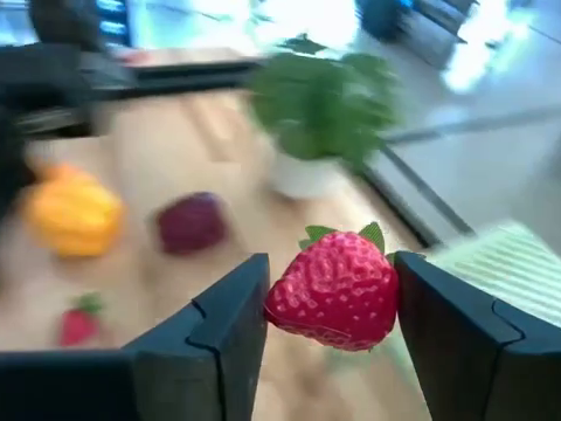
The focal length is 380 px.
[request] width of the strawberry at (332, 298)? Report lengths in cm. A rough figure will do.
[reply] around 3 cm
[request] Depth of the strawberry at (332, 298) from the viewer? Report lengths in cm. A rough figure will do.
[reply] around 9 cm
